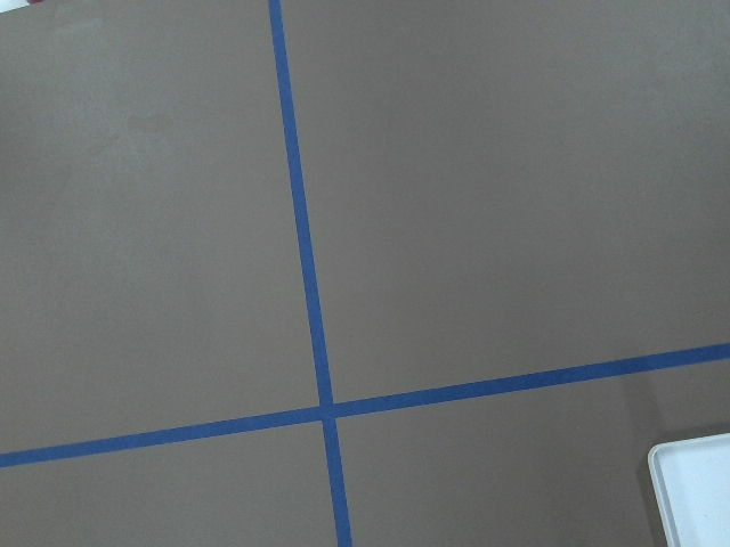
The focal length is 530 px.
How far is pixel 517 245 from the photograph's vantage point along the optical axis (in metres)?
0.385

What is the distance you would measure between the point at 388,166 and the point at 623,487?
0.277 metres

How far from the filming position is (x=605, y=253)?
1.232 ft

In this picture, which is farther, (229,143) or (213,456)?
(229,143)

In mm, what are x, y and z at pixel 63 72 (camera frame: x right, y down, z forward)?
(-266, -180, 466)

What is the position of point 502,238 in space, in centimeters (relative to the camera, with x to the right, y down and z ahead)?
(10.0, -2.8, 38.7)

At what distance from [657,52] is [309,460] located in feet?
1.300

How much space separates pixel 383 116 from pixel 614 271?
0.677 ft

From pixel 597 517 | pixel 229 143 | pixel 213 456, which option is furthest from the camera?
pixel 229 143

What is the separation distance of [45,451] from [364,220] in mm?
302

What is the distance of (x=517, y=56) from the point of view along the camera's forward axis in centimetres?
41.1

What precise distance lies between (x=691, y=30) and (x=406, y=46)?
214 millimetres

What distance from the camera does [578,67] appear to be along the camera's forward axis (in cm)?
40.3

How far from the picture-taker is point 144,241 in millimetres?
426

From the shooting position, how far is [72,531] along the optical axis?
1.285 ft

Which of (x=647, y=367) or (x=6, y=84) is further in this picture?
(x=6, y=84)

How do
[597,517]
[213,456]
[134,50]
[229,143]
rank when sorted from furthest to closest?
[134,50] > [229,143] > [213,456] > [597,517]

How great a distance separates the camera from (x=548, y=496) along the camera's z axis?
0.353m

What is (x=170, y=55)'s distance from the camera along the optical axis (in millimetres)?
454

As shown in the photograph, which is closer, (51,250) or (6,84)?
(51,250)

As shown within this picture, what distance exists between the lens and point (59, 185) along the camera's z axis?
17.54 inches

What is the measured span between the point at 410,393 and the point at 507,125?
21.3 centimetres

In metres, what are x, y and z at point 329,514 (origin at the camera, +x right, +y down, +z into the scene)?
(-0.025, 0.166, 0.369)
